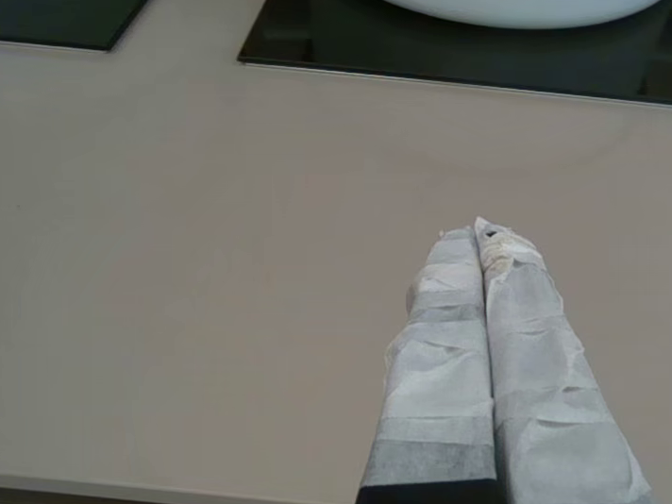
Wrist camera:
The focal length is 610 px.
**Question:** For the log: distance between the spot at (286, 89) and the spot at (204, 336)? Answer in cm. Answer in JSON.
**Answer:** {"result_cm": 16.7}

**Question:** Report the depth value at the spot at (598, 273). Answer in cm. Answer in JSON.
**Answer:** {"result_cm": 26.6}

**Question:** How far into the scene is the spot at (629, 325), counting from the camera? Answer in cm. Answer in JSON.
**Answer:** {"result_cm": 24.8}

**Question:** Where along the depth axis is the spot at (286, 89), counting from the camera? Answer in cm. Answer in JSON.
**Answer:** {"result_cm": 36.5}

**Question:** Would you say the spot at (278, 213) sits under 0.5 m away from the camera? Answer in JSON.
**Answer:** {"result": true}

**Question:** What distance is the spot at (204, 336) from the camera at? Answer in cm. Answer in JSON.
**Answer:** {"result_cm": 26.3}

